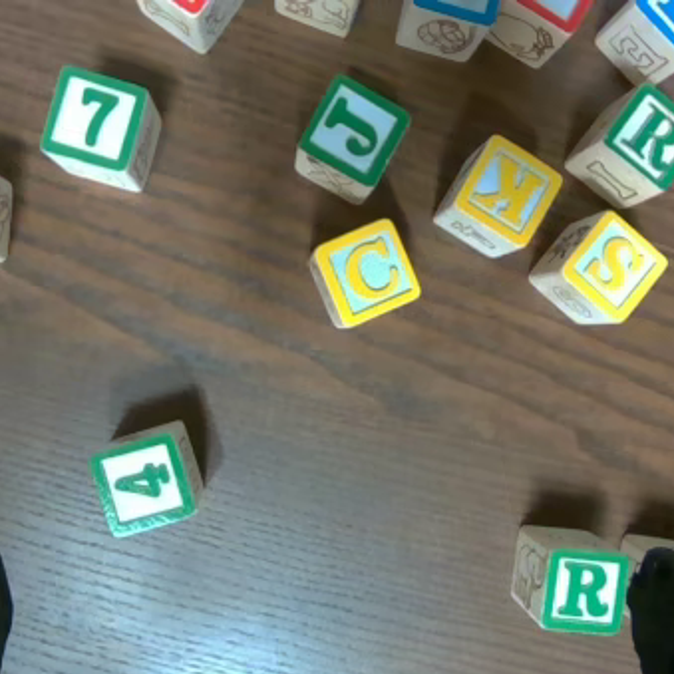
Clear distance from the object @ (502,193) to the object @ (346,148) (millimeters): 23 mm
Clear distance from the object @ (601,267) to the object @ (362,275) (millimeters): 48 mm
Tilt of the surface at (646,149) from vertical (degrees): 88 degrees
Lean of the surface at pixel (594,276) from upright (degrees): 87 degrees
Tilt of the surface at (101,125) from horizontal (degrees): 1 degree
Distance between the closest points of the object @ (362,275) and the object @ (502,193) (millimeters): 19 mm
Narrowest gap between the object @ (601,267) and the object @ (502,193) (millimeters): 12 mm
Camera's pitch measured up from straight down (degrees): 6 degrees
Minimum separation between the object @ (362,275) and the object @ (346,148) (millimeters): 10 mm
